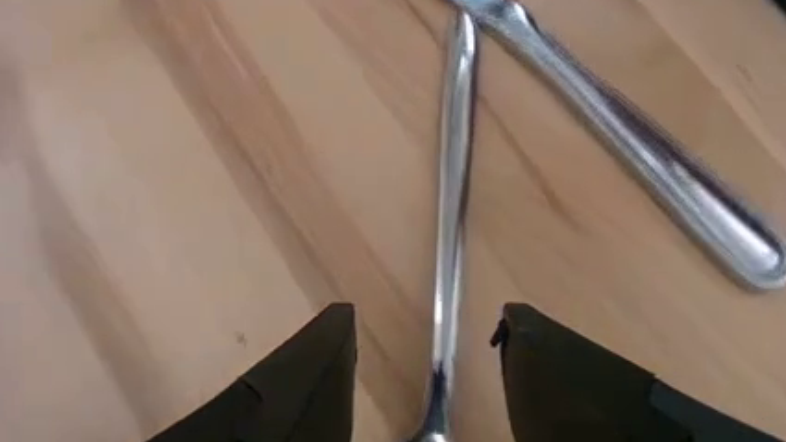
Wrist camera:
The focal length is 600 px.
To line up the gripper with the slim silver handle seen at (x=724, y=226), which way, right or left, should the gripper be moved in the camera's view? Right.
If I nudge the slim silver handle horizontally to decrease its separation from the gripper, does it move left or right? Left.
